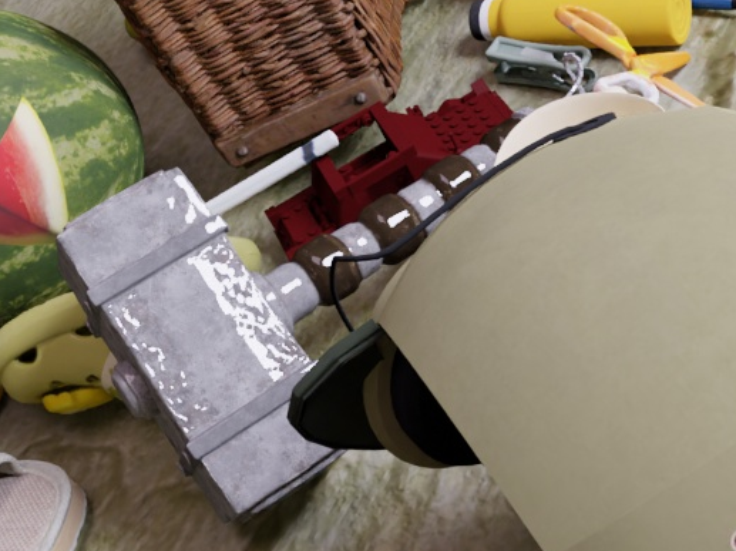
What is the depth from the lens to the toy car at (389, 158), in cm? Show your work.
Edges: (269, 221), (486, 84)
Physical size across the view: about 16.0 cm
Size in the image = sqrt((486 - 269)^2 + (221 - 84)^2) = 257 px
Focal length: about 1310 px
Depth = focal length * physical size / size in the image = 1310 * 16.0 / 257 = 81.6 cm
